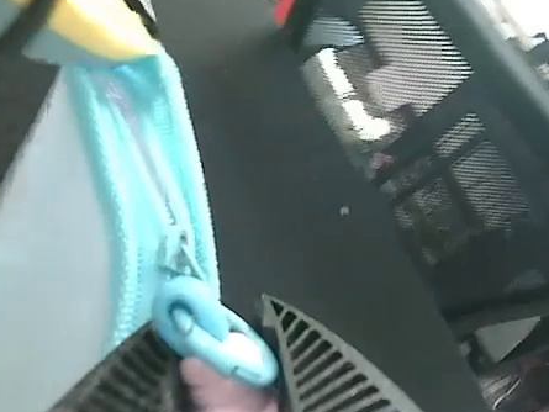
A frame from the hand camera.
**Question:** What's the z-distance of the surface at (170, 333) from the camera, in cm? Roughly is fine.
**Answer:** 11 centimetres.

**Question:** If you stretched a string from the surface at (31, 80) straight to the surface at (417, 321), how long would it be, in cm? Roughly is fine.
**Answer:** 35 centimetres.

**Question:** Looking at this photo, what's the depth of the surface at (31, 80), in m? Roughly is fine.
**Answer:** 0.38 metres.

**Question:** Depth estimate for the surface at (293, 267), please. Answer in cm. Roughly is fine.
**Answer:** 42 centimetres.

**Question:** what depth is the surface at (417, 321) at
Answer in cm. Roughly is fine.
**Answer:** 48 centimetres.

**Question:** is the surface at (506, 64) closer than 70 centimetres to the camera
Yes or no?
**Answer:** Yes.

